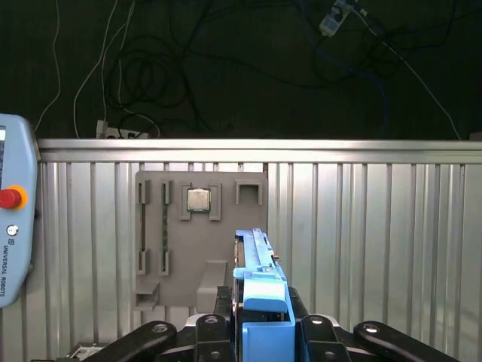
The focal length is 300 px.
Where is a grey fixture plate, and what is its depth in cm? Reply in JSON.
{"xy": [200, 240], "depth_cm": 47.3}
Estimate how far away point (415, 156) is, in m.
0.48
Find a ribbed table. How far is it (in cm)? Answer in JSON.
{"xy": [376, 240], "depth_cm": 48.3}
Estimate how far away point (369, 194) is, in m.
0.48
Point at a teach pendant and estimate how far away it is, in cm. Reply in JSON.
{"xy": [11, 219], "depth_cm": 44.6}
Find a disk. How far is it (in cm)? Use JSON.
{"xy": [254, 259], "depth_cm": 16.6}
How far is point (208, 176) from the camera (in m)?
0.47
